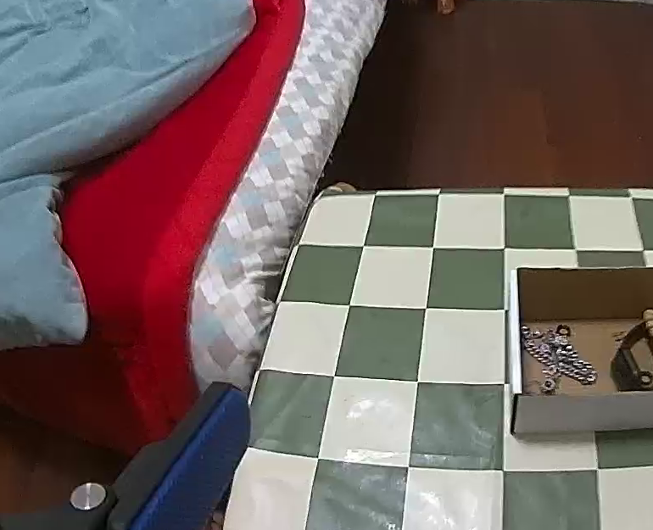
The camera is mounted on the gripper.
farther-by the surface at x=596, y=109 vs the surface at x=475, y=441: 98.9 centimeters.
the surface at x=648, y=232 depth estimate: 48.5 centimeters.
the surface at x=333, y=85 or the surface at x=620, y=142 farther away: The surface at x=620, y=142.
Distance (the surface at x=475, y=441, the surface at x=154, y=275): 35.5 centimeters.
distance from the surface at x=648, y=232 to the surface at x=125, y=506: 56.2 centimeters.
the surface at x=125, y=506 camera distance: 7.9 centimeters.
